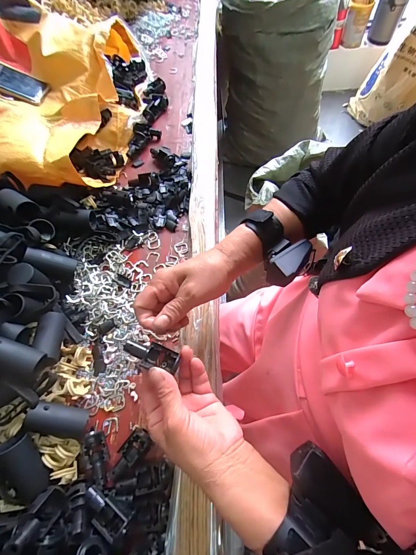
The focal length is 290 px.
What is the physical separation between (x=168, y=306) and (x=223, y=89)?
4.530 feet

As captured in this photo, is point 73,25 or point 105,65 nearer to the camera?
point 105,65

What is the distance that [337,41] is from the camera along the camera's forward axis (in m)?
1.358

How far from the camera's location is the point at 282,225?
1.094 feet

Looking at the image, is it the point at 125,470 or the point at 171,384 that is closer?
the point at 171,384

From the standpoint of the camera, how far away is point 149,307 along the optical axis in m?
0.292

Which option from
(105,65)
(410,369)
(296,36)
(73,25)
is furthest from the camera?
(296,36)

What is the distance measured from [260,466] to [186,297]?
16.1cm

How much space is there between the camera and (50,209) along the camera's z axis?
43.9cm

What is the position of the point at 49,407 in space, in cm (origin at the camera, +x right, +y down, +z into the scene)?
(-17.3, 14.4, 33.4)

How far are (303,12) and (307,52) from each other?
0.113 m

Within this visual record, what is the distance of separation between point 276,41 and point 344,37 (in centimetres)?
77.3

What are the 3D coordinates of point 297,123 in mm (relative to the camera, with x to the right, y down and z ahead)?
(369, -630, 1146)

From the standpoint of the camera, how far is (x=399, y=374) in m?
0.158

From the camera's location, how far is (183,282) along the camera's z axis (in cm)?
28.7

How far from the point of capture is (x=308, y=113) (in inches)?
44.27

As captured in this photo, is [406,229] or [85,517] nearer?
[406,229]

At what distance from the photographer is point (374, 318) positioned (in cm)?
17.6

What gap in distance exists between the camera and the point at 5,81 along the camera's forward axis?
0.574m

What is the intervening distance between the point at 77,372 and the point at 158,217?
0.851ft

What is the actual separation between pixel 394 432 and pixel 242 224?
9.42 inches

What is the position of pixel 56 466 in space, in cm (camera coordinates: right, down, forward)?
(-16.3, 20.5, 32.7)

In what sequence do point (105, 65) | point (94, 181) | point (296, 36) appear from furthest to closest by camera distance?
point (296, 36), point (105, 65), point (94, 181)
